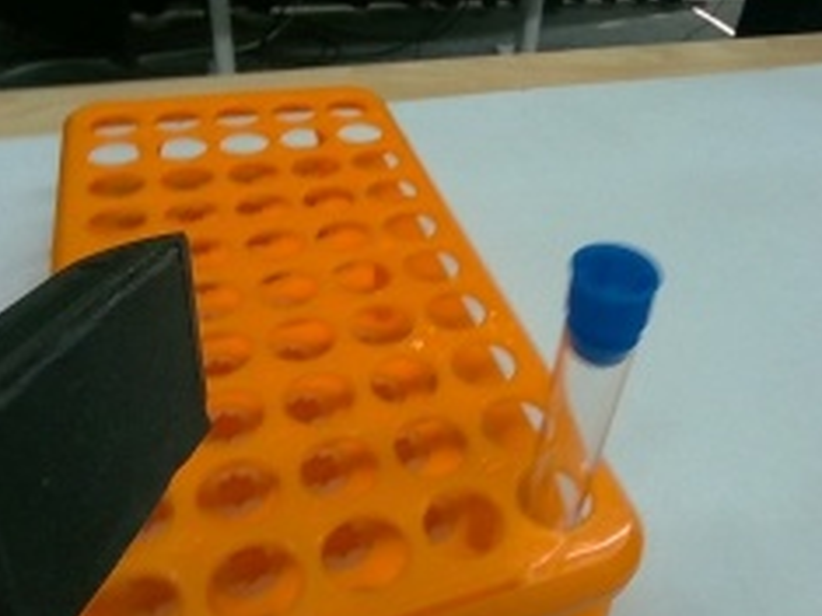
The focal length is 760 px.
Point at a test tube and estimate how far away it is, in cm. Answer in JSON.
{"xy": [617, 278], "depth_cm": 14.0}
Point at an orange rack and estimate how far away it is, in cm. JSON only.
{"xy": [337, 540], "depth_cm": 16.5}
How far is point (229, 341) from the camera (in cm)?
20.8
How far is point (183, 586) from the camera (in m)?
0.150
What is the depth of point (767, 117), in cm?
48.3
